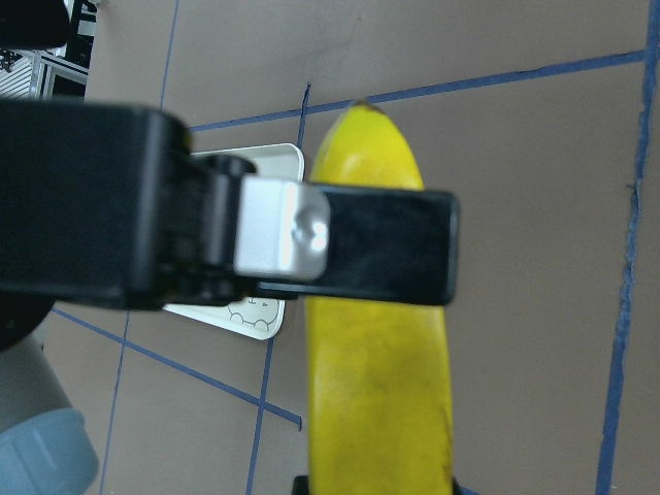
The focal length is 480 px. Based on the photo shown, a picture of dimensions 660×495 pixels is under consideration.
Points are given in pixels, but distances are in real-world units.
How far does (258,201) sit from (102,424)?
97.5 cm

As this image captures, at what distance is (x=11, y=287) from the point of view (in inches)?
3.54

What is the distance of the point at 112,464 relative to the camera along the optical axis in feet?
2.839

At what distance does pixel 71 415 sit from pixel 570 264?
0.383m

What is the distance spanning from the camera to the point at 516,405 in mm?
420

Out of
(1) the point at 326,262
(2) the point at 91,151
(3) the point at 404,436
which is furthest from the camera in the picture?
(3) the point at 404,436

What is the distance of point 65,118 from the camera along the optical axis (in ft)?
0.291

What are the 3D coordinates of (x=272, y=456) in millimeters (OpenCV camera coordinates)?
(-74, 267, 605)

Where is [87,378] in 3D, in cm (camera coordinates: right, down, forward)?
(-50.2, 27.4, 97.8)

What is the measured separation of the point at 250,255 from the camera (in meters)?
0.104

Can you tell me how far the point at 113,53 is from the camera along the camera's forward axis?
1.101m

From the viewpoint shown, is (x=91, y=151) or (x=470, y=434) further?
(x=470, y=434)

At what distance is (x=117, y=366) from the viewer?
90.0cm

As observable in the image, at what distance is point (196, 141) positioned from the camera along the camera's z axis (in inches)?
32.24

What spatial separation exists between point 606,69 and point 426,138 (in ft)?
0.575

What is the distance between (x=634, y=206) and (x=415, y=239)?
350 millimetres

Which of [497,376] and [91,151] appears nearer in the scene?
[91,151]

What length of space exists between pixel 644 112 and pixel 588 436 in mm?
264

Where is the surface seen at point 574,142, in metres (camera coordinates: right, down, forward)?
(0.212, -0.090, 0.415)

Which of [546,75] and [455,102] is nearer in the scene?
[546,75]

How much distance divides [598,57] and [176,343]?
68.8cm

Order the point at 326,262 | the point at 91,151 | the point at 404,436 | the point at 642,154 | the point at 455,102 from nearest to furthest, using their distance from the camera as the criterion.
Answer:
the point at 91,151 < the point at 326,262 < the point at 404,436 < the point at 642,154 < the point at 455,102

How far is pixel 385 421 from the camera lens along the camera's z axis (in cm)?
13.3
